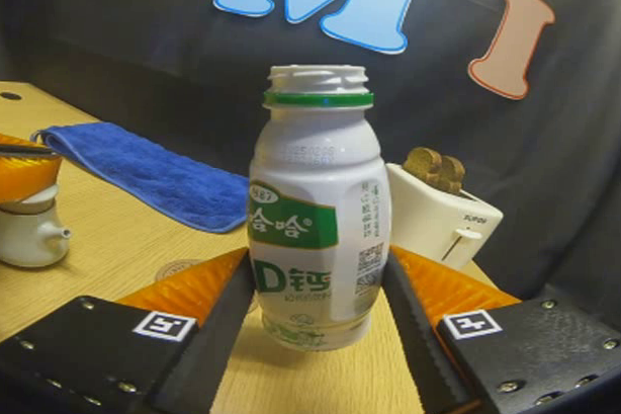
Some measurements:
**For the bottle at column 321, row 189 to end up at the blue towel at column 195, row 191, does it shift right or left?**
Left

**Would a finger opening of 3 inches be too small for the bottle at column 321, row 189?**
No

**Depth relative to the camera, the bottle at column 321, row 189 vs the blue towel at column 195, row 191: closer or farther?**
Closer

